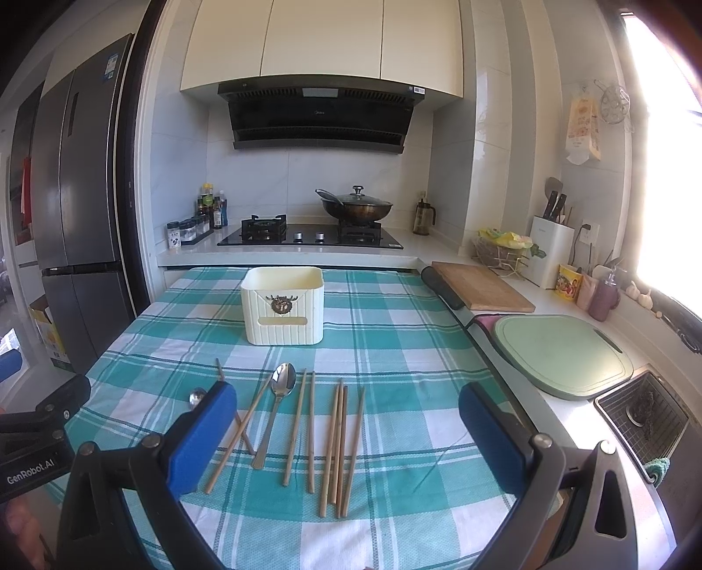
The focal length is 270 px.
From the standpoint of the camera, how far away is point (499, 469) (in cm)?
6.9

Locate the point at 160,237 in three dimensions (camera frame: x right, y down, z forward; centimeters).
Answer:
(-75.8, -26.9, 88.4)

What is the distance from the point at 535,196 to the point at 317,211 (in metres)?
1.094

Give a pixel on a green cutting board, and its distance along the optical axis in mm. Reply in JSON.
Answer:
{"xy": [561, 350], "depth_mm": 418}

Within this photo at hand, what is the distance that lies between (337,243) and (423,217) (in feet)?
1.884

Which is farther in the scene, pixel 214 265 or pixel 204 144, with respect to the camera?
pixel 204 144

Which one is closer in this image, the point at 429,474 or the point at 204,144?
the point at 429,474

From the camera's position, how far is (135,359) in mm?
431

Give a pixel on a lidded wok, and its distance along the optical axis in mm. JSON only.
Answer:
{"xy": [355, 205], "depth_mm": 1036}

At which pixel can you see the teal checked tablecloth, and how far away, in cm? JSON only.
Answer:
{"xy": [395, 350], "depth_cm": 54.6}

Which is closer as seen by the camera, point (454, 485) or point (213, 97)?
point (454, 485)

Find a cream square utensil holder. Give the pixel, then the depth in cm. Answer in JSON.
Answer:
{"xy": [282, 306], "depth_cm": 49.6}

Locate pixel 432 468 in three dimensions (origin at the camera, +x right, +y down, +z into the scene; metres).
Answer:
(0.116, 0.223, 0.300)

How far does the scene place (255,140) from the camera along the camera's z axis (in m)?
1.123

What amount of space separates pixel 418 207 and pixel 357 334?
1.003 metres

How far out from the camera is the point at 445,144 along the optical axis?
3.627ft

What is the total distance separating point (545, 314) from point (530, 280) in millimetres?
291

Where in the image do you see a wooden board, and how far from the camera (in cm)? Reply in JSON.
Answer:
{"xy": [483, 285], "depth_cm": 70.2}

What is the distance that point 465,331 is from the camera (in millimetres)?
622

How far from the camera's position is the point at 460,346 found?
565 mm

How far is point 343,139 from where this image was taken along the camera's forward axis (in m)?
1.173

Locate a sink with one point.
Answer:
(644, 416)

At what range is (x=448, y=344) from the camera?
0.570 m
